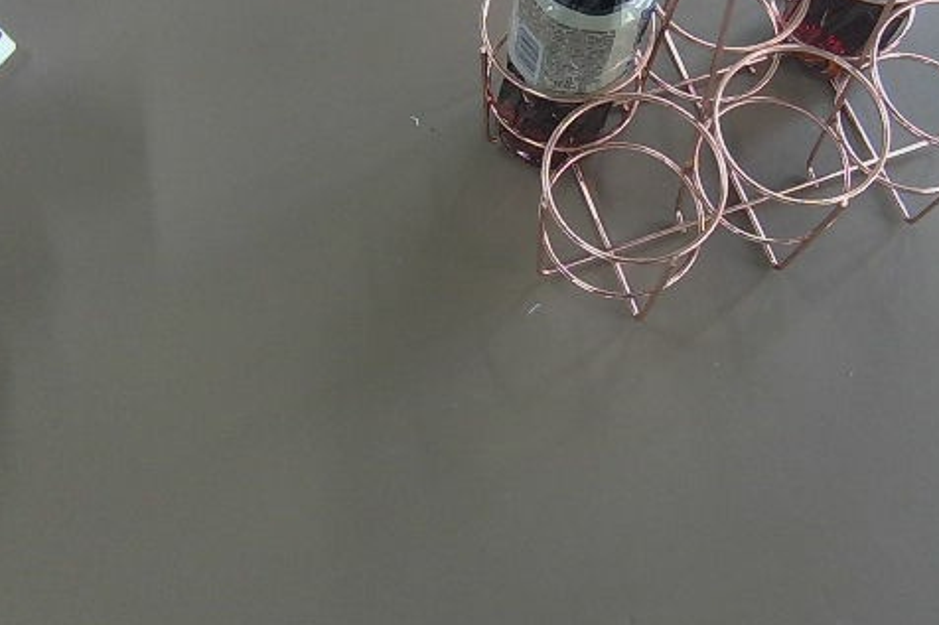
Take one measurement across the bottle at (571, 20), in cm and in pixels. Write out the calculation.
True size ≈ 5.8 cm
Opposite edges: (513, 11), (644, 32)
Size in the image = √((644 - 513)² + (32 - 11)²) = 133 px
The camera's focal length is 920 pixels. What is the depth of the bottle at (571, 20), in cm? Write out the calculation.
Distance from the camera = focal length × true size / size in the image = 920 × 5.8 / 133 = 40.1 cm
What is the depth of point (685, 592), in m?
0.468
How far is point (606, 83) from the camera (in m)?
0.433
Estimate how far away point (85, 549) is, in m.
0.456
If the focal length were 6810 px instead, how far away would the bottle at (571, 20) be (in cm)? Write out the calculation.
Distance from the camera = focal length × true size / size in the image = 6810 × 5.8 / 133 = 297.0 cm
